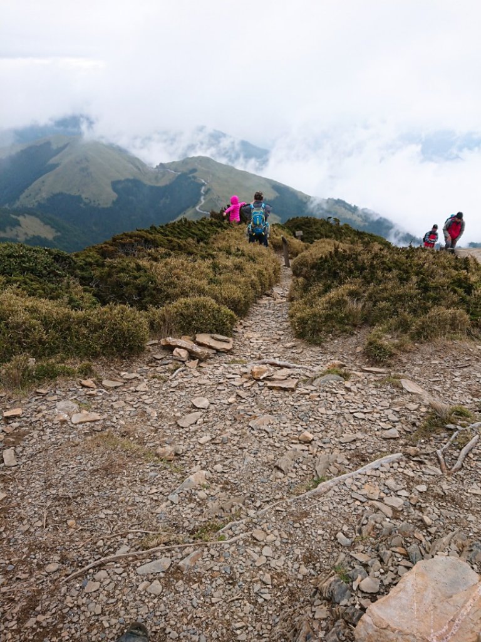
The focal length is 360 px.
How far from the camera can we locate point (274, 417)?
22.0ft

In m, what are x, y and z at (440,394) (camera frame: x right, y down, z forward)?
(3.95, 1.44, 7.09)

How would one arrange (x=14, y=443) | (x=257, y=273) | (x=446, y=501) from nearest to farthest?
(x=446, y=501) → (x=14, y=443) → (x=257, y=273)

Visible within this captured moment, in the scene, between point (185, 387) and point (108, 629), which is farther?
point (185, 387)

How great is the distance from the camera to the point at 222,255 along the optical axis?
58.0 feet

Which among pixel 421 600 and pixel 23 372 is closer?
pixel 421 600

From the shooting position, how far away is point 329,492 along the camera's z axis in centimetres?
496

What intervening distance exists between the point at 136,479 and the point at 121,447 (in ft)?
2.66

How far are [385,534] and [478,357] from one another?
5.82m

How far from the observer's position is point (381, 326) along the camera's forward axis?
9.86 meters

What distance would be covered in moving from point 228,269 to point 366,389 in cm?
946

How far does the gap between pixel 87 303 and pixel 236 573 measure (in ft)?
28.6

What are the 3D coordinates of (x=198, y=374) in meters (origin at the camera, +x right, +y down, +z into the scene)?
(-0.99, 1.25, 8.40)

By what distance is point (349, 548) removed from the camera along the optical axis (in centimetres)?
411

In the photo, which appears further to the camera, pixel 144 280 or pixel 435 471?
pixel 144 280

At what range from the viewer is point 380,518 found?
14.6ft

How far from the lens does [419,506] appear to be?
457cm

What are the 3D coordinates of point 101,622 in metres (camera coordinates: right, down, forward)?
(-1.33, 2.89, 3.46)

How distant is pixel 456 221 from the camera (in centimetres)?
1905

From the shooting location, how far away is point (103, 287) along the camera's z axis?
12570 millimetres

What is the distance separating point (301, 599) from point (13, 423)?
17.7 ft

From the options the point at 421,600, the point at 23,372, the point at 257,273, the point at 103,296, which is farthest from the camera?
the point at 257,273

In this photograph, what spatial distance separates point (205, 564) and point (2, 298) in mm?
8388
